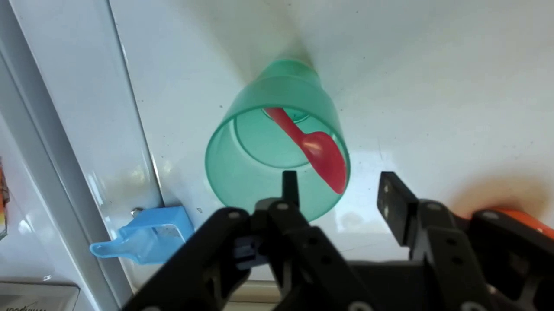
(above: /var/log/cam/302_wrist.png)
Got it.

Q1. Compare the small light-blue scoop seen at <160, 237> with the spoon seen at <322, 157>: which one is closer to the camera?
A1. The spoon.

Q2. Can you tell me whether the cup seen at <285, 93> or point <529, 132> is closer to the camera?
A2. The cup seen at <285, 93>.

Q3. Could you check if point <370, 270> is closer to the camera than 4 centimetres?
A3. No.

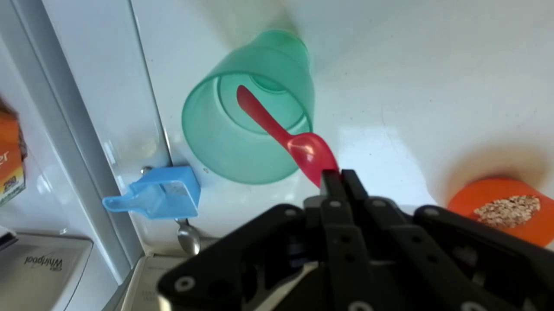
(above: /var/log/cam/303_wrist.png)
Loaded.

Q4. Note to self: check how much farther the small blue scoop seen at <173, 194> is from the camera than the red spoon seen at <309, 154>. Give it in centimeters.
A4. 26.5 centimetres.

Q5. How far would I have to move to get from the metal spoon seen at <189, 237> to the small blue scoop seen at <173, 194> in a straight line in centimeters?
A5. 8.5 centimetres.

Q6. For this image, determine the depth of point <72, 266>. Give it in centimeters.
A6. 51.5 centimetres.

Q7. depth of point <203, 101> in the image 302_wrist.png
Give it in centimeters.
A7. 32.5 centimetres.

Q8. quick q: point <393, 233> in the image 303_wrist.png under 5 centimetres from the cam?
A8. No.

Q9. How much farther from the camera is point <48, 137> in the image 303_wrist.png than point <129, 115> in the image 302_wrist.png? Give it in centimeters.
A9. 8.0 centimetres.

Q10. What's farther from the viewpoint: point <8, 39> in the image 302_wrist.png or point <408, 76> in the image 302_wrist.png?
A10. Point <8, 39> in the image 302_wrist.png.

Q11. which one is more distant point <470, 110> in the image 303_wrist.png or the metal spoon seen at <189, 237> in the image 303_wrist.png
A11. The metal spoon seen at <189, 237> in the image 303_wrist.png.

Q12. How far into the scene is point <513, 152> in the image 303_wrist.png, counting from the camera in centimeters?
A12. 35.8 centimetres.

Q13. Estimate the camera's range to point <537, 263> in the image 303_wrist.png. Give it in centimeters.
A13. 9.3 centimetres.

